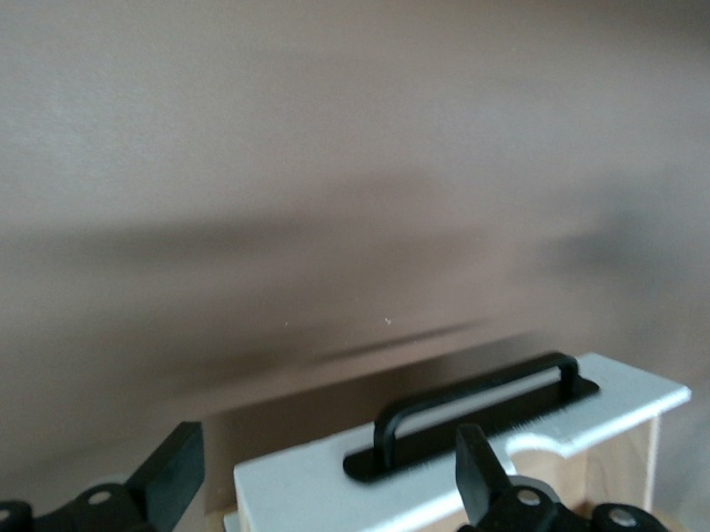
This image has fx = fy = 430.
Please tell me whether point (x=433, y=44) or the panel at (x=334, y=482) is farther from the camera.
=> I'd go with point (x=433, y=44).
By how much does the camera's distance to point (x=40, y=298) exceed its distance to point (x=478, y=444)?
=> Approximately 14.7 cm.
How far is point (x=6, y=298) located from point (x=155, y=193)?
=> Close to 11.3 cm.
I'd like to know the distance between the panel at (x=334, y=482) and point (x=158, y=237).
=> Straight line: 20.3 cm.
